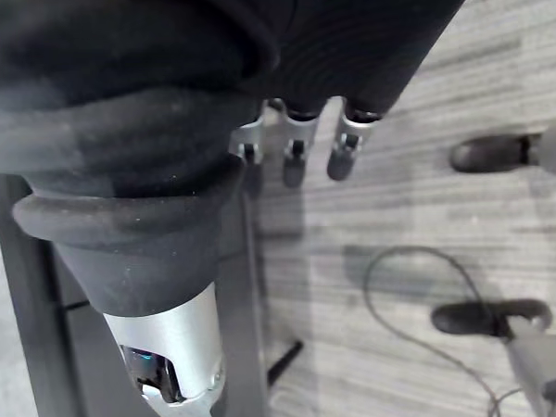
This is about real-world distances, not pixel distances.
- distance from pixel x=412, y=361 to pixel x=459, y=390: 102 mm
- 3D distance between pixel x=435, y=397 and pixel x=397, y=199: 463 mm
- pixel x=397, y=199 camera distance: 635 mm
